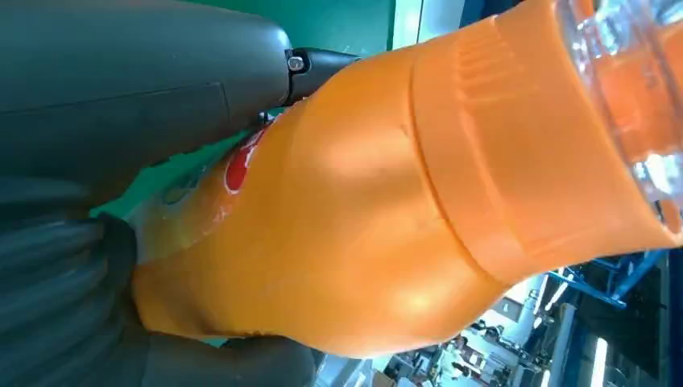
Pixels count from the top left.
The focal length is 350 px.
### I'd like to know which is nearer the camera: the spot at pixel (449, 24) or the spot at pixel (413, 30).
The spot at pixel (413, 30).

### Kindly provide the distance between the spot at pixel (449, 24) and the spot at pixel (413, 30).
22.4 centimetres.

